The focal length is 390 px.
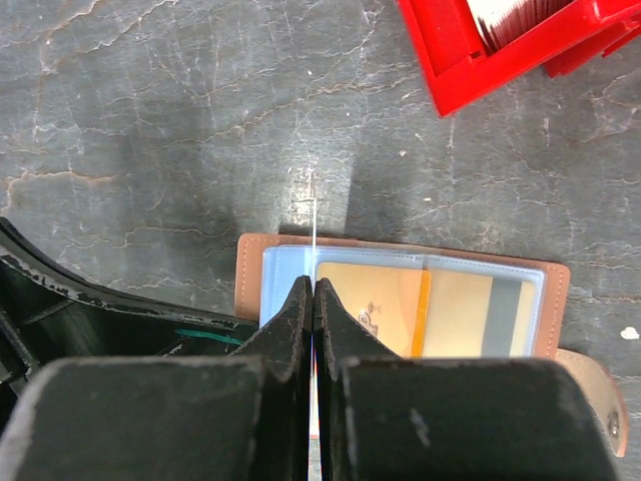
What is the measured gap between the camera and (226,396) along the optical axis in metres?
0.032

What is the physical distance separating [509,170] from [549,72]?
4.5cm

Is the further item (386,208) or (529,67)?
(386,208)

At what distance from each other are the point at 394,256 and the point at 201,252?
0.110 m

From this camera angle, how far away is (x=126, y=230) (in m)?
0.236

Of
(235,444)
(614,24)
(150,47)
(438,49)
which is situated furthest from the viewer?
(150,47)

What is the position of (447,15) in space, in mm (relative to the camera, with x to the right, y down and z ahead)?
(48, -84, 144)

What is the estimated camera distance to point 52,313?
137mm

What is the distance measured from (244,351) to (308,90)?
15.6cm

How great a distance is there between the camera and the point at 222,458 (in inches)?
1.16

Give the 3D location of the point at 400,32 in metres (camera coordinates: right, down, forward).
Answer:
(0.039, -0.101, 0.188)

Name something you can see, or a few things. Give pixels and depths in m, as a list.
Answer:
- grey-striped card (481,316): 0.191 m
- yellowish card (370,301): 0.197 m

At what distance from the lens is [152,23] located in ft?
0.708

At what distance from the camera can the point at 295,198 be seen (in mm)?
210

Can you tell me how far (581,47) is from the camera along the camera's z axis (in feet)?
0.436

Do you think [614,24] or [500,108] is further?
[500,108]

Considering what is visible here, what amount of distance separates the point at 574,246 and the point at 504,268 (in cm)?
3.3

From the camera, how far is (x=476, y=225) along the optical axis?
0.192 meters
